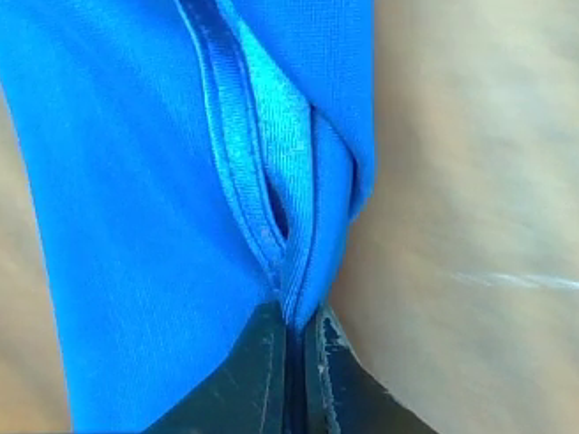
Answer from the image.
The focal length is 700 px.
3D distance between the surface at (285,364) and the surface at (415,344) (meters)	0.063
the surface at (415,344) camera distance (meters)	0.166
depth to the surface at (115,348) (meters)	0.163
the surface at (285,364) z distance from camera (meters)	0.111
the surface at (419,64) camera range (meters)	0.146
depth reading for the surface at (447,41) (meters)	0.145
